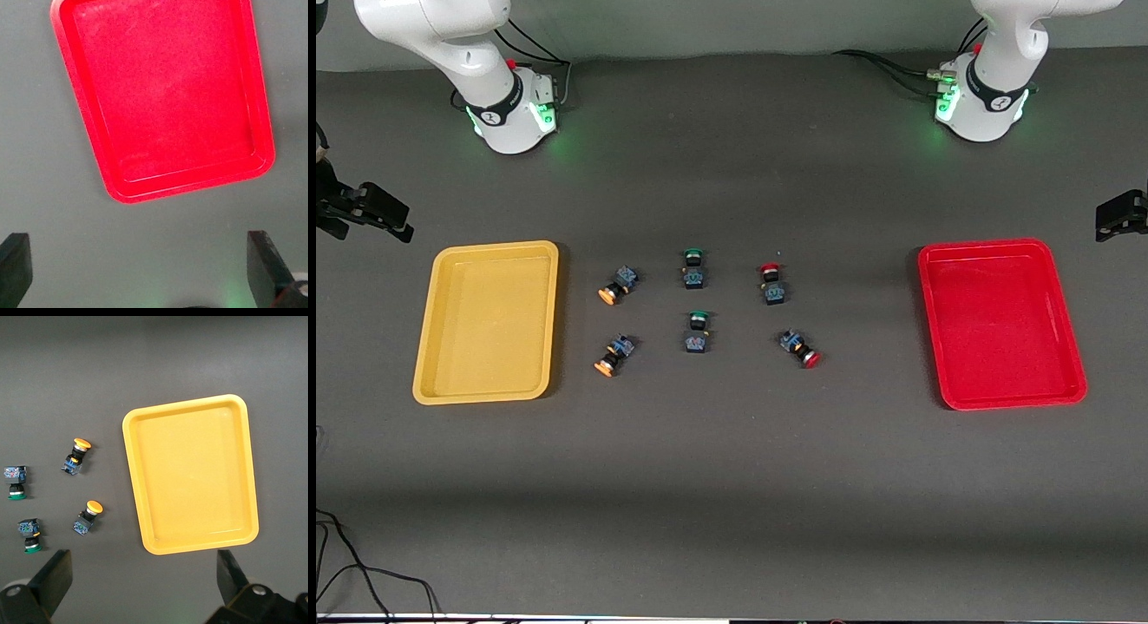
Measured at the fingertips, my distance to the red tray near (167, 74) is forty centimetres.
